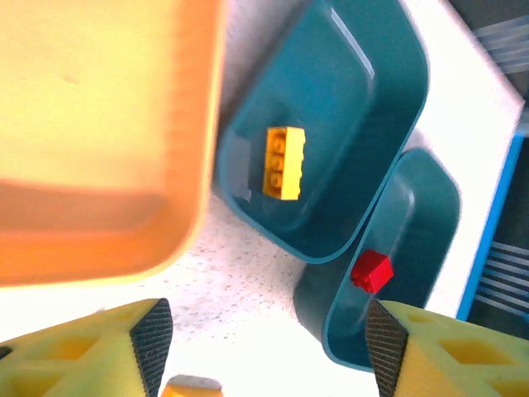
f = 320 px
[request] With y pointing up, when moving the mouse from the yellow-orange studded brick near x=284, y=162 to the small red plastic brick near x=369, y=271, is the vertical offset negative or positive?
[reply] negative
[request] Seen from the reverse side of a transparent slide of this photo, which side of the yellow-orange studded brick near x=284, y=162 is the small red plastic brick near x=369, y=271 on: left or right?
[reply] left
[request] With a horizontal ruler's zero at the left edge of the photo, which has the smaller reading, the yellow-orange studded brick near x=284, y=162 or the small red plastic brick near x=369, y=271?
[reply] the yellow-orange studded brick
